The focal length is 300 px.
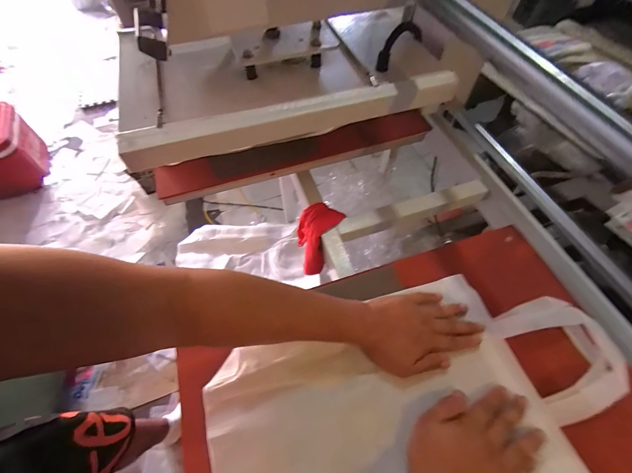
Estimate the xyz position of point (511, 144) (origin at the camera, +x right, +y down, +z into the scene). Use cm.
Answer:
(88.0, -41.5, 133.2)

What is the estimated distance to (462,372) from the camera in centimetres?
40.0

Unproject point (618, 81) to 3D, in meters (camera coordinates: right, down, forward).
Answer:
(0.766, -0.392, 0.749)

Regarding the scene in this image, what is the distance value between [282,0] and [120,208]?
1591 millimetres

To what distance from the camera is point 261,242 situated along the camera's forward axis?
0.946 m

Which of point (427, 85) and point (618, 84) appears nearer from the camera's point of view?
point (427, 85)

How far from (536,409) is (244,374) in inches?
15.00

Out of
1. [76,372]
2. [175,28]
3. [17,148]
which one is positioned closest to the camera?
[175,28]

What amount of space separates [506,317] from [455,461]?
0.214 metres

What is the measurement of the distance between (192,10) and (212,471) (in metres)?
0.691

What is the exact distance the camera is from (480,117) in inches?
77.77

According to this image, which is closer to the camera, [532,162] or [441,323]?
[441,323]

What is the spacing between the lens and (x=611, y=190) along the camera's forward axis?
0.644m

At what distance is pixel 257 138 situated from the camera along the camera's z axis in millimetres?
520

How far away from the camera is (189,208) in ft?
5.412

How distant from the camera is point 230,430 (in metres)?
0.362

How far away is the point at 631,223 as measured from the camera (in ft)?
2.000

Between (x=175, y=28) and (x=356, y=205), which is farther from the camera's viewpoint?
(x=356, y=205)

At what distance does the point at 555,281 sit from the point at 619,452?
0.720 feet

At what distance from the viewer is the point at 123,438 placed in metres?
0.711

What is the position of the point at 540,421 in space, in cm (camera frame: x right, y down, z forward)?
(28.4, 23.6, 37.5)

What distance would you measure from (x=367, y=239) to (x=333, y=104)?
0.488 m

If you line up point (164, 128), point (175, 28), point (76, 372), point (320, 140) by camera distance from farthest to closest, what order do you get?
point (76, 372) → point (320, 140) → point (175, 28) → point (164, 128)
